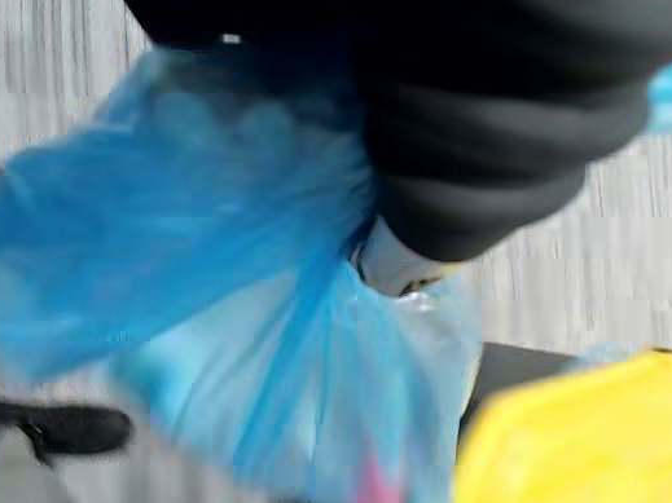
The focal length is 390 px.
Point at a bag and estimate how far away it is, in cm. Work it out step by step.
Pixel: (240, 241)
Edges: (48, 146), (478, 354)
Span in the image = sqrt((478 - 48)**2 + (354 - 146)**2) = 478 px
Real span ~ 14.0 cm
Depth = focal length * real span / span in the image = 390 * 14.0 / 478 = 11.4 cm
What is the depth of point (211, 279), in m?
0.11
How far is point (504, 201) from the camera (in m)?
0.06
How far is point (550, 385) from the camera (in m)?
0.35
